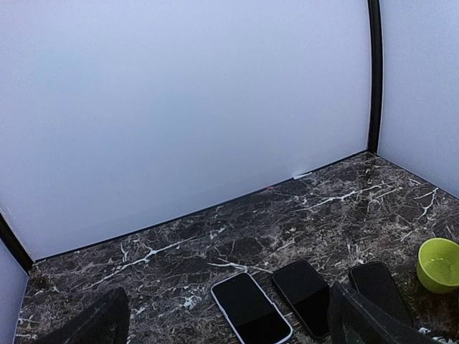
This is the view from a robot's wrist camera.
What is the lateral distance, with direction, from the gripper tips to the black phone at <305, 290>, in mm?
Answer: 131 millimetres to the right
Compute the depth of the black phone at <305, 290> in camera coordinates. (Unit: mm)
Answer: approximately 360 millimetres
